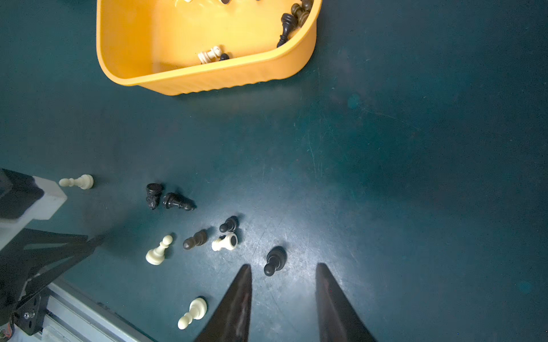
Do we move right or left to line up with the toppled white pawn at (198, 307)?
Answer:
left
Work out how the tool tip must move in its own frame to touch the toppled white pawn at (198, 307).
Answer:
left: 9.8 cm, down: 16.0 cm and forward: 7.6 cm
